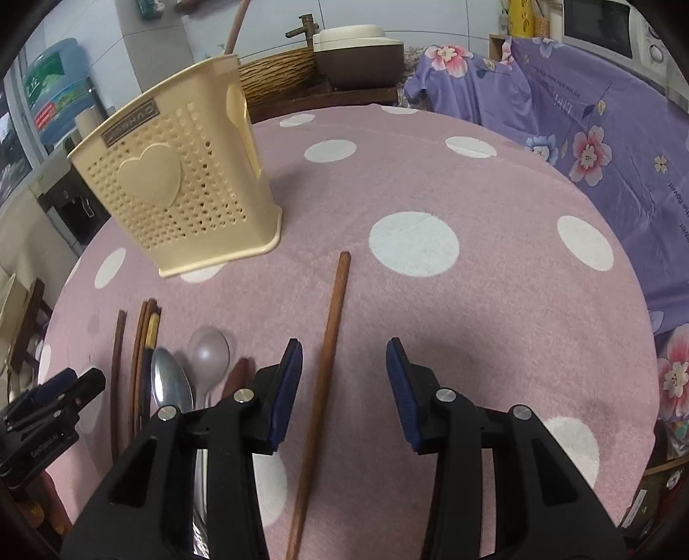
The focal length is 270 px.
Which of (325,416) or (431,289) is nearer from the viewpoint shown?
(325,416)

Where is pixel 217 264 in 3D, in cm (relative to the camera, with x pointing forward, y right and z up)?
(21.5, -11.1, 1.2)

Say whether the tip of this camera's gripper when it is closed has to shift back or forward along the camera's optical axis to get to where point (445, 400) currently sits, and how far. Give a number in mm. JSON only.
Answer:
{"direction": "back", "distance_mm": 58}

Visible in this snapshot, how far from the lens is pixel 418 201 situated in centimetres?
22.5

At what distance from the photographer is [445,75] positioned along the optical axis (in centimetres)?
48.3

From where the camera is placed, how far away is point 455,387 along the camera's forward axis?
12.6 cm

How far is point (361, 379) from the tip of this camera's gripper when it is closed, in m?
0.02

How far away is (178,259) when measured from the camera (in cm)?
20.8

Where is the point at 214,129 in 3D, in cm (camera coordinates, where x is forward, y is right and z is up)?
(12.6, -7.7, 8.9)

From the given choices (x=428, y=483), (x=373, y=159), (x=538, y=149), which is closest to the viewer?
(x=428, y=483)

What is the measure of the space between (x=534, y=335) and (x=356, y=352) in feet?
0.38

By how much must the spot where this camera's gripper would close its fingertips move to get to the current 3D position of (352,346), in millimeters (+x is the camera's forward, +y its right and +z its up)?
(23, 4, -4)

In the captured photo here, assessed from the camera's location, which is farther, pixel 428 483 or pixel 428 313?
pixel 428 313

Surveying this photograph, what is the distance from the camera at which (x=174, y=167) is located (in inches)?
5.40

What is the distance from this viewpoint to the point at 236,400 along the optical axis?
7.3cm

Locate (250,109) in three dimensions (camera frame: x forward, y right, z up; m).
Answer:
(0.612, -0.266, 0.483)

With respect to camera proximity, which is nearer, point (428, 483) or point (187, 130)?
point (428, 483)

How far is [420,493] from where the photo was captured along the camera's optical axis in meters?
0.10

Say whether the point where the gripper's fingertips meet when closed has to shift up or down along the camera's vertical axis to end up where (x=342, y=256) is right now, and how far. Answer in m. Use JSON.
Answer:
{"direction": "up", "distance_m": 0.053}

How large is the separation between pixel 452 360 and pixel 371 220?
0.13 metres

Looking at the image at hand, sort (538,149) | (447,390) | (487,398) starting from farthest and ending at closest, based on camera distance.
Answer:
(538,149)
(487,398)
(447,390)

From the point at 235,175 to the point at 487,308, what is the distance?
0.19 metres

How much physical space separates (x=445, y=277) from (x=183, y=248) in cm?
21.2

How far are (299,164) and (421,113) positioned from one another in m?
0.25

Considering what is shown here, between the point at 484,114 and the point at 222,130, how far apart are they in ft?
2.17

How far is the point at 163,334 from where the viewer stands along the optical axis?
17.7 centimetres

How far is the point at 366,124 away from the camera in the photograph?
1.203 feet
